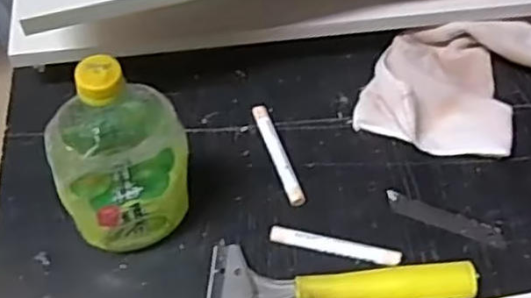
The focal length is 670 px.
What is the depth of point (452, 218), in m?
0.58
